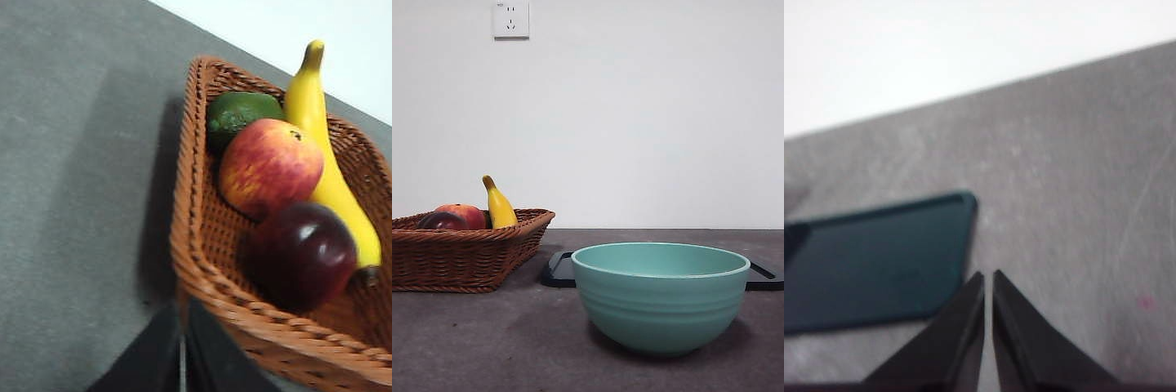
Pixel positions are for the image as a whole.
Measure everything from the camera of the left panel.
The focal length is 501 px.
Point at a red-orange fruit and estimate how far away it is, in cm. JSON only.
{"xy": [268, 166], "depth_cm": 33.6}
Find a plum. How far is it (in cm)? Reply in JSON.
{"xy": [305, 253], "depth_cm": 28.4}
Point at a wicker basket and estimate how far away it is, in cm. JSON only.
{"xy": [204, 260], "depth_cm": 22.9}
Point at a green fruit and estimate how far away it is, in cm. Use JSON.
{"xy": [239, 114], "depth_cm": 39.1}
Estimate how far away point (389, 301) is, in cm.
34.1
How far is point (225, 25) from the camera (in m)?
0.710
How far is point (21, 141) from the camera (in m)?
0.334
